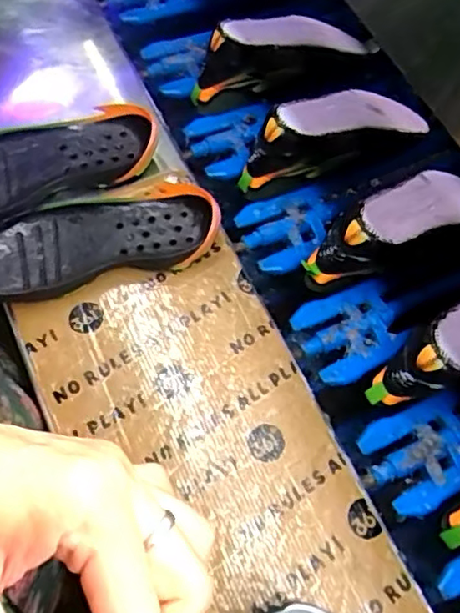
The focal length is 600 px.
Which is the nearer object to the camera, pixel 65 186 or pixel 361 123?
pixel 65 186

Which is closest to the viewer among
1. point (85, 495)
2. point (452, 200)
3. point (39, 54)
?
point (85, 495)

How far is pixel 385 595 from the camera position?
0.527m

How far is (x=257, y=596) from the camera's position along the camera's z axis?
518 mm

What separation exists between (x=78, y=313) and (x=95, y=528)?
1.492 ft

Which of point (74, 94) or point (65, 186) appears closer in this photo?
point (65, 186)

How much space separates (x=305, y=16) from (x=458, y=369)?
520 millimetres

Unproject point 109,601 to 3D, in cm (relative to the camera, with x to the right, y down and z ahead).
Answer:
(-3.3, 8.0, 16.9)

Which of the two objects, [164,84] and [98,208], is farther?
[164,84]

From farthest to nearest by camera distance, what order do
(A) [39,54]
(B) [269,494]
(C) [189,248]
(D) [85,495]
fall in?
1. (A) [39,54]
2. (C) [189,248]
3. (B) [269,494]
4. (D) [85,495]

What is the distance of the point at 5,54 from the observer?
77.5 cm

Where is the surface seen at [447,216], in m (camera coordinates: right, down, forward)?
(0.238, -0.100, 0.657)

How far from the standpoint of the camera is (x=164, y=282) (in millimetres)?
627

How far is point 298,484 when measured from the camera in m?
0.555

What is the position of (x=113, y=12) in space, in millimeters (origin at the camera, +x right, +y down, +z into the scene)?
(-164, -416, 826)

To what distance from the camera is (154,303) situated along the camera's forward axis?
614mm

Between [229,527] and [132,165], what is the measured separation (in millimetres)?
378

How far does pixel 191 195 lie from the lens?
2.026 ft

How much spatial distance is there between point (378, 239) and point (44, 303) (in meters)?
0.339

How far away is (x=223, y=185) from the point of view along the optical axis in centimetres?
72.6

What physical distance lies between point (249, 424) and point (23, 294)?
0.246 metres

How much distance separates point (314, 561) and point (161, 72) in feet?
1.998

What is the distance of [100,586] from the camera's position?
0.550ft
